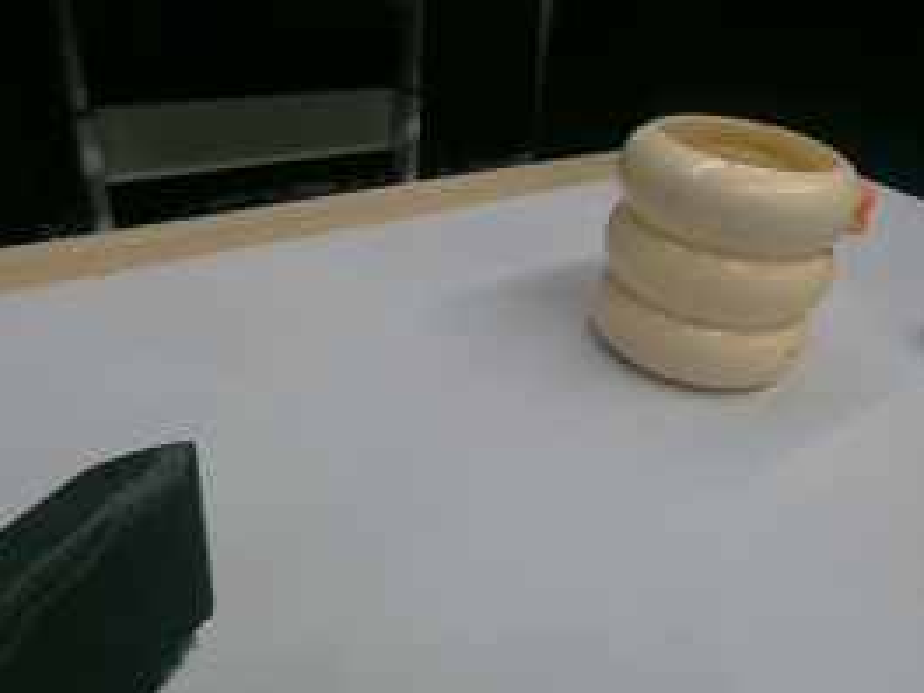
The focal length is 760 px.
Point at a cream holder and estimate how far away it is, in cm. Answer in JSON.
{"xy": [743, 194], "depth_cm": 28.9}
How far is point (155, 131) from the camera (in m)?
1.52
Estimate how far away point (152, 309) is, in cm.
34.1
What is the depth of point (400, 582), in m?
0.23
